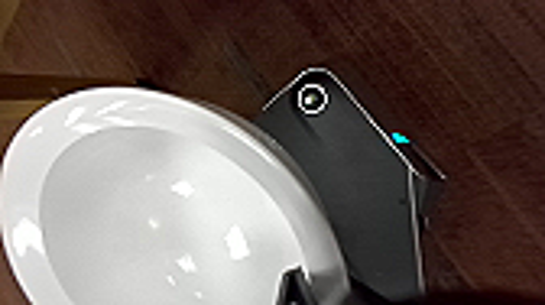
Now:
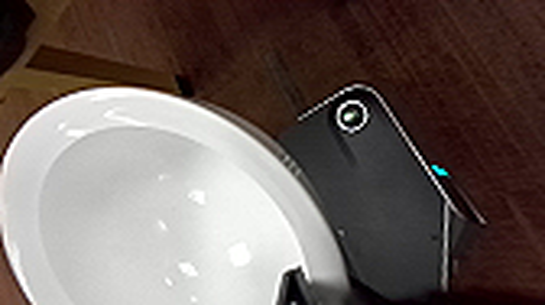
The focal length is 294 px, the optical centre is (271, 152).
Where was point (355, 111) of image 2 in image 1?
[313, 95]
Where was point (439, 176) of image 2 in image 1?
[399, 145]
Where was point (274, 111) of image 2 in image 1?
[241, 101]
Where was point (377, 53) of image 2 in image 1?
[331, 29]
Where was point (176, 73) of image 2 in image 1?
[137, 76]
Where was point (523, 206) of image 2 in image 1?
[482, 154]
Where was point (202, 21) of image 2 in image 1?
[153, 19]
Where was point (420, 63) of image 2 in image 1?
[372, 33]
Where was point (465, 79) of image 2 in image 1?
[415, 44]
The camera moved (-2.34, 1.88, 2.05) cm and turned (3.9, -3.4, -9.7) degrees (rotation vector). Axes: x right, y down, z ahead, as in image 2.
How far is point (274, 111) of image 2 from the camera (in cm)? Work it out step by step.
Match in image 1: (241, 101)
Lens distortion: small
Without the rotation = (241, 101) rotated by (-3.9, 3.4, 9.7) degrees = (266, 119)
Shift in x = 266 - 274 = -8 px, too small to triangulate
Depth by eye ~ 90.1 cm
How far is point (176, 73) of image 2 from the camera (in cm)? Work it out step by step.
Match in image 1: (137, 76)
Lens distortion: small
Without the rotation = (137, 76) rotated by (-3.9, 3.4, 9.7) degrees = (172, 79)
Shift in y = 79 - 73 = 6 px, too small to triangulate
Depth by eye ~ 109.4 cm
